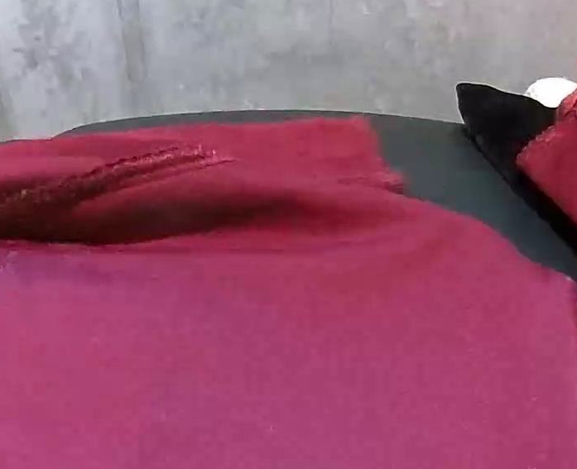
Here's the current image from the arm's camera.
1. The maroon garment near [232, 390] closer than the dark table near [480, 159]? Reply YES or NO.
YES
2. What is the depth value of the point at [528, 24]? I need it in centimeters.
It's about 43.5 centimeters away.
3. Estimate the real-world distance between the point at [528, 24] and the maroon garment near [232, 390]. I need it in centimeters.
About 47.5 centimeters, straight-line.
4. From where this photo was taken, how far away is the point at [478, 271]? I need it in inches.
I'd estimate 6.7 inches.
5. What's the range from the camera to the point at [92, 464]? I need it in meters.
It's about 0.104 meters away.
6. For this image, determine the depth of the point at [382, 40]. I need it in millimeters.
Close to 465 millimeters.
